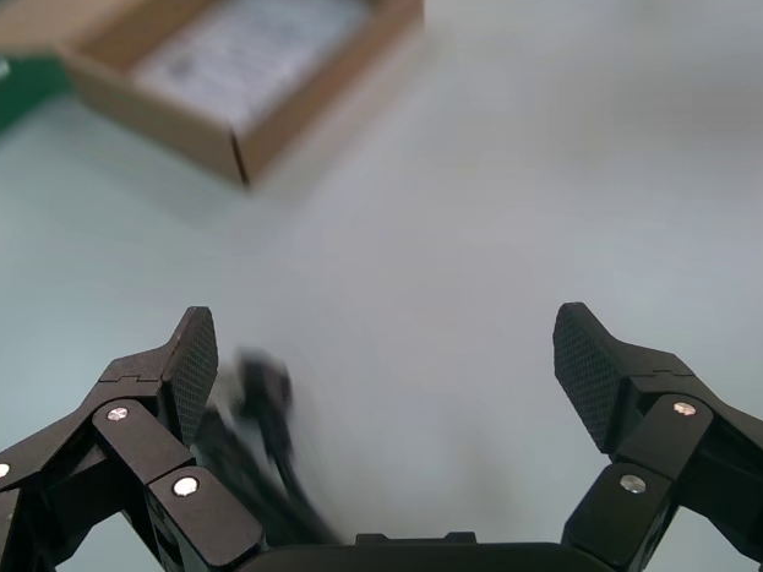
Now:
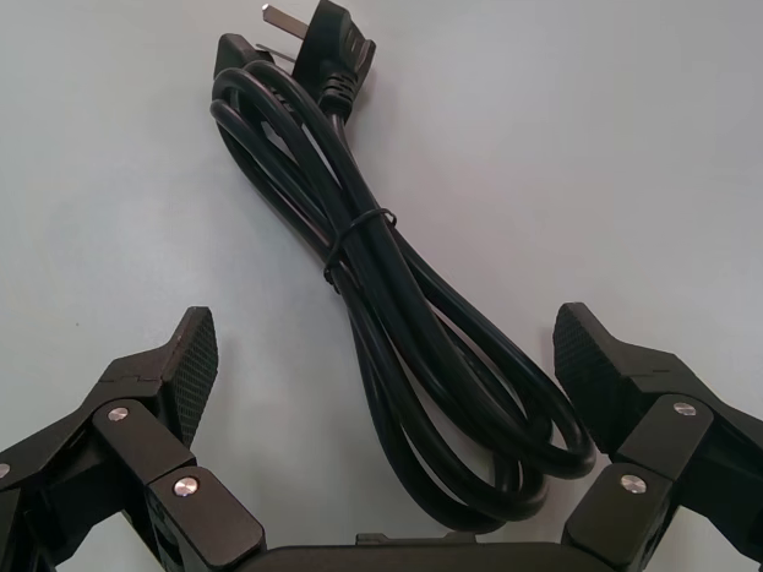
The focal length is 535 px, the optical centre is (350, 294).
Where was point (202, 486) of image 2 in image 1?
on the gripper
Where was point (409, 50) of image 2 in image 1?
[275, 343]
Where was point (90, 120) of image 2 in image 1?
hidden
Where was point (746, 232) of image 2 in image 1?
[545, 431]
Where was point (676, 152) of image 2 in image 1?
[485, 380]
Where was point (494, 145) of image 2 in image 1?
[360, 411]
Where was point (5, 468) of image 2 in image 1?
on the gripper
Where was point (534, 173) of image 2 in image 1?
[395, 427]
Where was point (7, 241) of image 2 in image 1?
out of view
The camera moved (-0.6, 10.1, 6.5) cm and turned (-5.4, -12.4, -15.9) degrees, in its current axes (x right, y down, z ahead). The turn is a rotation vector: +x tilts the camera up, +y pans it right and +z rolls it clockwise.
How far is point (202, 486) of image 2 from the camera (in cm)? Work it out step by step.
Match in image 1: it moves with the camera, so can't triangulate
Estimated depth ≈ 8.7 cm
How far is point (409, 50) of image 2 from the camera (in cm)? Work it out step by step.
Match in image 1: (275, 343)
Lens distortion: small
Without the rotation = (275, 343) rotated by (5.4, 12.4, 15.9) degrees = (387, 286)
Parallax in y = 286 − 50 = 236 px
Pixels from centre = 286 − 294 = -8 px
Depth = (focal length × move down − pixels from centre × move ahead) ÷ parallax = (535 × 10.1 − (-8) × 6.5) ÷ 236 = (5403.5 − (-52)) ÷ 236 = 5455.5 ÷ 236 = 23.1 cm
